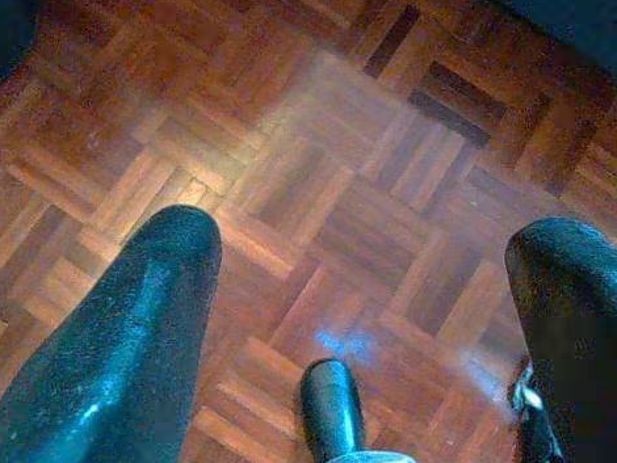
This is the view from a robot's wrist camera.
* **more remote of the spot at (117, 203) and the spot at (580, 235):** the spot at (117, 203)
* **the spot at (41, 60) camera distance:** 0.726 m
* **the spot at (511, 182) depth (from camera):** 0.741 m
